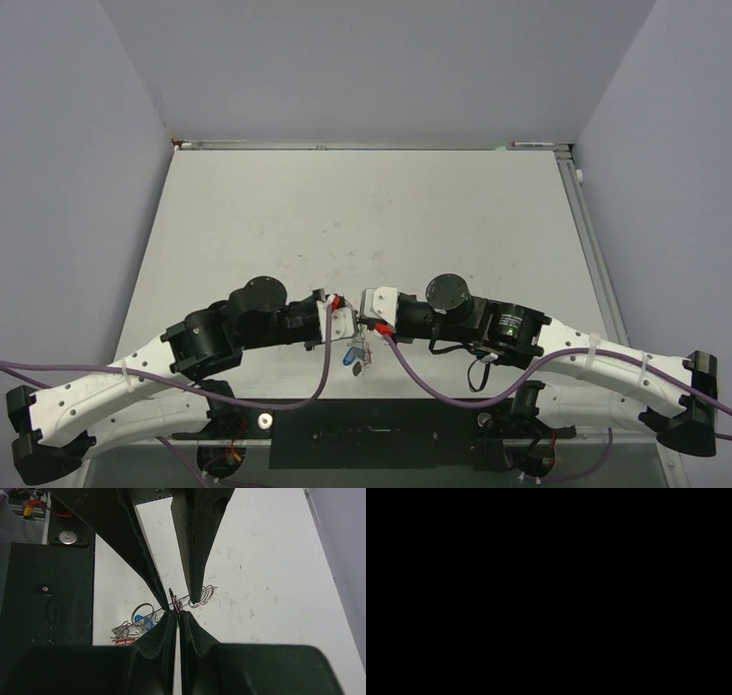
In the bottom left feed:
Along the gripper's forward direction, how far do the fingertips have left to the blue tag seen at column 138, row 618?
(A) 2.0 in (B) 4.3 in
B
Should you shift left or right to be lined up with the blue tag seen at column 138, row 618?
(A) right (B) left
B
